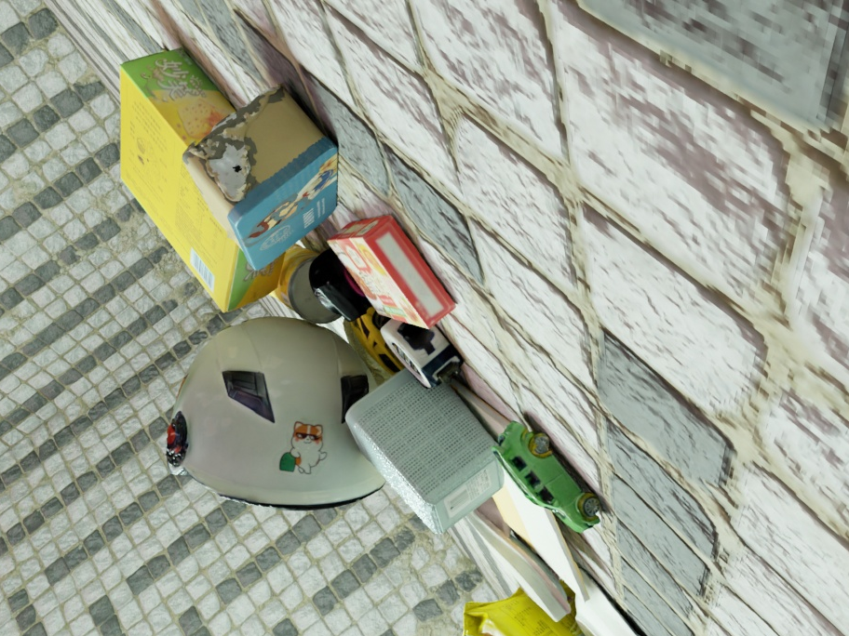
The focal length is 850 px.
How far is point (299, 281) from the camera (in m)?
0.91
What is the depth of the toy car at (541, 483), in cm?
59.4
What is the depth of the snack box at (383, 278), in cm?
61.5
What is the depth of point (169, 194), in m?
0.80
